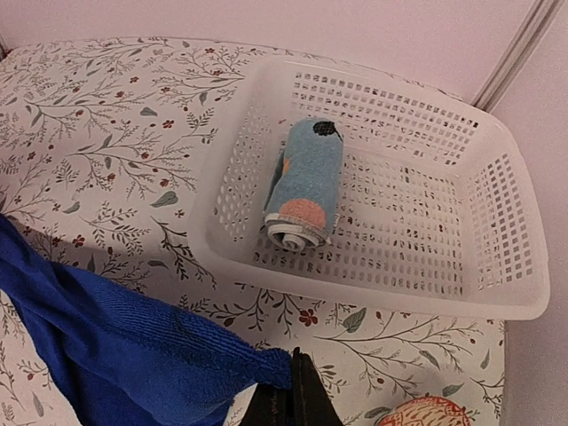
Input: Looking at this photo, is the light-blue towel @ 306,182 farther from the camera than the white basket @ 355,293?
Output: yes
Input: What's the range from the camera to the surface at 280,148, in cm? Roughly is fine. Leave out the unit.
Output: 38
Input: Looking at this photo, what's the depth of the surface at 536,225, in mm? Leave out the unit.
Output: 247
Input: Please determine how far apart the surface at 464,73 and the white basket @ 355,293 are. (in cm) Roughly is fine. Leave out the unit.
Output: 49
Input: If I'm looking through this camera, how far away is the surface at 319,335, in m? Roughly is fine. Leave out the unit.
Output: 0.28
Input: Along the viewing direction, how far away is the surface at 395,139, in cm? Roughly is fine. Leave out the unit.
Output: 38
